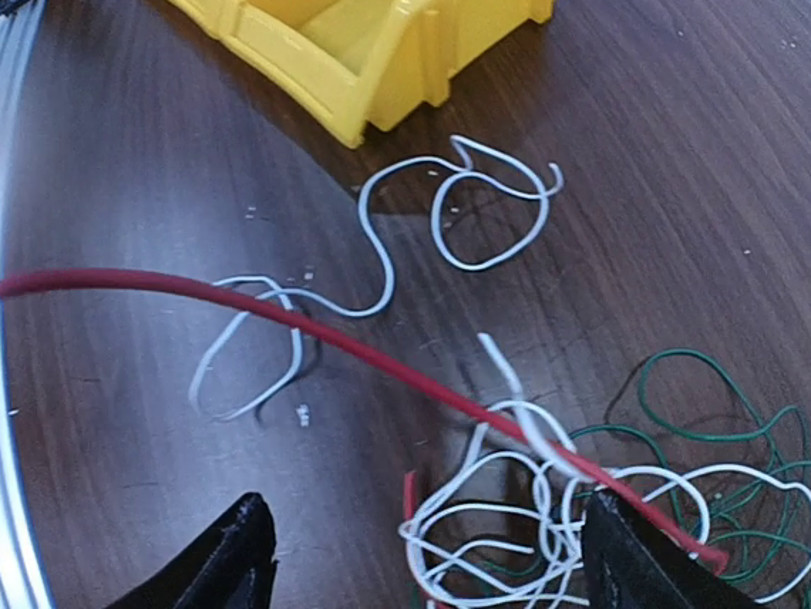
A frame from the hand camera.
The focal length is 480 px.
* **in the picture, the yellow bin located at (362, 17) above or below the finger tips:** above
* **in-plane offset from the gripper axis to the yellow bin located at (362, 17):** left by 3.8cm, up by 11.8cm
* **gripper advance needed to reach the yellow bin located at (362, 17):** 24.0cm
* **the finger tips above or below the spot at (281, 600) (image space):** above
